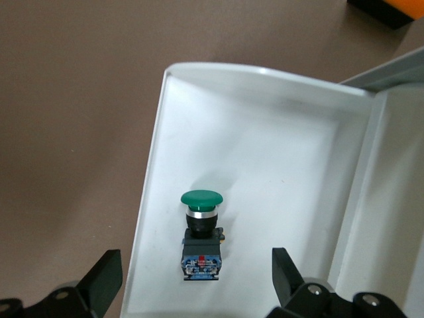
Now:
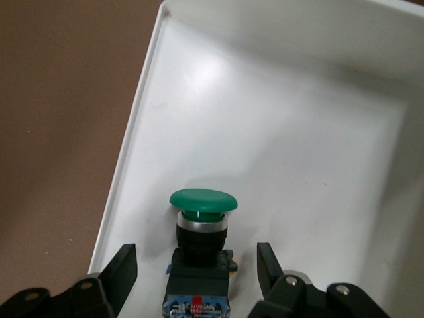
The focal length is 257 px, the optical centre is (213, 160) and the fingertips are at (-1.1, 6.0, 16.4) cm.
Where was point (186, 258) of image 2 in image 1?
[193, 234]
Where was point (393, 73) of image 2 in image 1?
[325, 104]
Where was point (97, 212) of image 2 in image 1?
[128, 206]
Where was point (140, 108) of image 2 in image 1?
[156, 140]
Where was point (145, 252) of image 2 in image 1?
[167, 232]
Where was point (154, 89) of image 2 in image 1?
[165, 125]
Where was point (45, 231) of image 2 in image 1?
[91, 221]
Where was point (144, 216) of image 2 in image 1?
[165, 209]
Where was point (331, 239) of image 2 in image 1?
[287, 217]
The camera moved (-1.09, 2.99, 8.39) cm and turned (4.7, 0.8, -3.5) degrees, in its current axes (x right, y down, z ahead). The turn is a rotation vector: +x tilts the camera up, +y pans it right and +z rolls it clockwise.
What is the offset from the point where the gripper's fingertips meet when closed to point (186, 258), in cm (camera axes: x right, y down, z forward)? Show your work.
In image 1: (193, 234)
Lens distortion: small
Corrected for the turn = (193, 234) rotated by (-4.7, -0.8, 3.5) degrees = (184, 256)
Shift in x = 184 - 186 = -2 px, too small to triangulate
Estimated depth ~ 13.9 cm
Right of the camera = (x - centre x) * depth / focal length = (186 - 213) * 13.9 / 257 = -1.5 cm
Down from the camera = (y - centre y) * depth / focal length = (258 - 160) * 13.9 / 257 = 5.3 cm
From the fingertips = (right, down, depth) - fingertips = (-1.5, 5.3, 13.9) - (-1.1, 6.0, 16.4) = (-0.4, -0.7, -2.5) cm
Between the fingers? yes
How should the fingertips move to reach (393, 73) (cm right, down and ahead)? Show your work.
In image 1: (325, 104)
Lens distortion: small
Corrected for the turn = (325, 104) rotated by (-4.7, -0.8, 3.5) degrees = (322, 133)
Shift in x = 322 - 393 = -71 px
Pixels from centre = 322 - 213 = 109 px
Depth = (focal length * move right - pixels from centre * move ahead) / shift = (257 * (-1.09) - 109 * 8.39) / (-71) = (-280.13 - 914.51) / (-71) = -1194.64 / (-71) = 16.8 cm
Right of the camera ~ 11.9 cm
Down from the camera ~ -5.7 cm
From the fingertips = (right, down, depth) - fingertips = (11.9, -5.7, 16.8) - (-1.1, 6.0, 16.4) = (13.0, -11.7, 0.4) cm
Between the fingers? no
